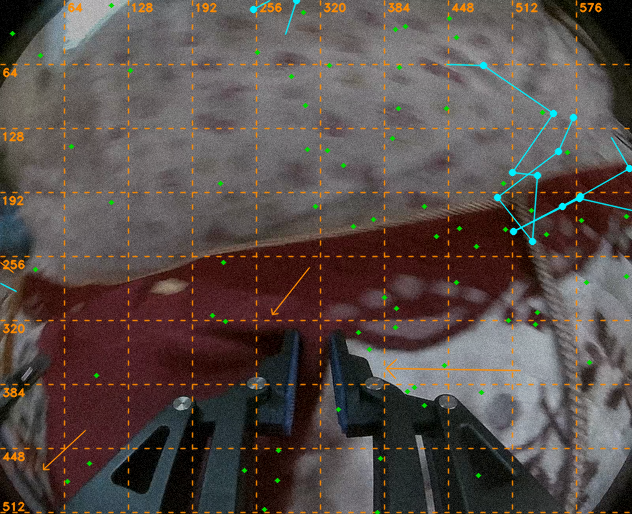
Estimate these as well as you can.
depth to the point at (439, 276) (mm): 182
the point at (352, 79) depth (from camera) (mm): 185
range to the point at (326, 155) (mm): 210
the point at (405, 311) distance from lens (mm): 168
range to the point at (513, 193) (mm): 188
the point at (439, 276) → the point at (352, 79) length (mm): 208
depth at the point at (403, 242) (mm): 218
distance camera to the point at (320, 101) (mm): 195
